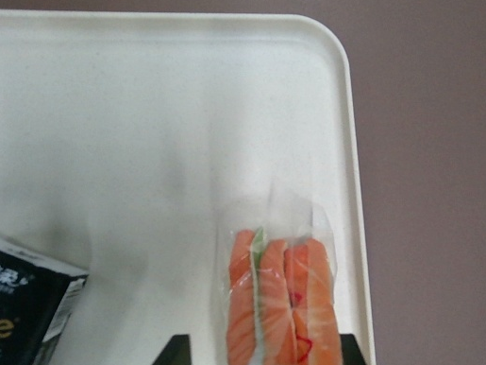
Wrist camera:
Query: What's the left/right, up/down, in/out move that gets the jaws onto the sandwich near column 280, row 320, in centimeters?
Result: right by 0.6 cm; up by 1.2 cm; back by 0.2 cm
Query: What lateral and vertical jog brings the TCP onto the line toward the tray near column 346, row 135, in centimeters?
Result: right by 4.6 cm; up by 9.7 cm
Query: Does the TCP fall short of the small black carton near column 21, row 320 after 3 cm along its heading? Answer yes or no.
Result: no
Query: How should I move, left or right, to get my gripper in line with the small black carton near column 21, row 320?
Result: left
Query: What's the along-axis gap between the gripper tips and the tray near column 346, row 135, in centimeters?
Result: 8.9 cm
